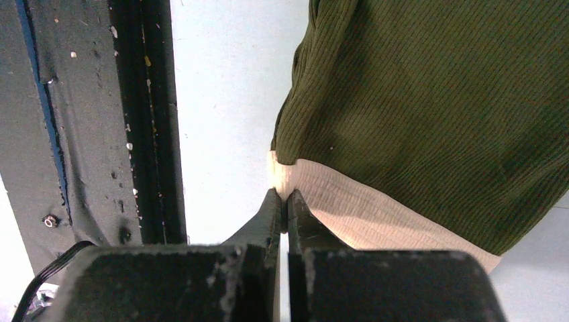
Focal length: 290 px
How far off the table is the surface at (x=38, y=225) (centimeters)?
0.0
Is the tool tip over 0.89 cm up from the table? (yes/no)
Yes.
